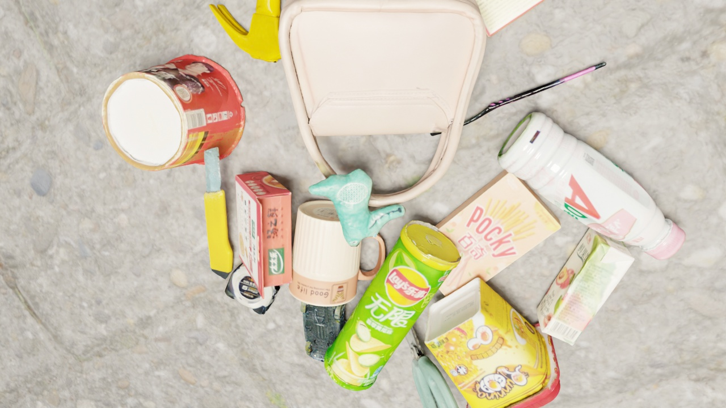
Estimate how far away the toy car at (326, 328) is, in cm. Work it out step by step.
Edges: (322, 306), (322, 361)
Physical size across the view ~ 7.3 cm
Size in the image = 361 - 306 = 55 px
Focal length ~ 520 px
Distance from the camera = focal length * physical size / size in the image = 520 * 7.3 / 55 = 69.0 cm
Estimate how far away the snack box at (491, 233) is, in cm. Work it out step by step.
Edges: (439, 291), (545, 205)
Physical size across the view ~ 15.7 cm
Size in the image = sqrt((545 - 439)**2 + (291 - 205)**2) = 136 px
Distance from the camera = focal length * physical size / size in the image = 520 * 15.7 / 136 = 60.0 cm
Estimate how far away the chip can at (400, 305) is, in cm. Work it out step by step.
Edges: (441, 232), (335, 382)
Physical size across the view ~ 21.3 cm
Size in the image = sqrt((441 - 335)**2 + (382 - 232)**2) = 184 px
Distance from the camera = focal length * physical size / size in the image = 520 * 21.3 / 184 = 60.2 cm
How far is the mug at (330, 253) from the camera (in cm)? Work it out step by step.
Edges: (328, 200), (328, 306)
Physical size across the view ~ 12.8 cm
Size in the image = 306 - 200 = 106 px
Distance from the camera = focal length * physical size / size in the image = 520 * 12.8 / 106 = 62.8 cm
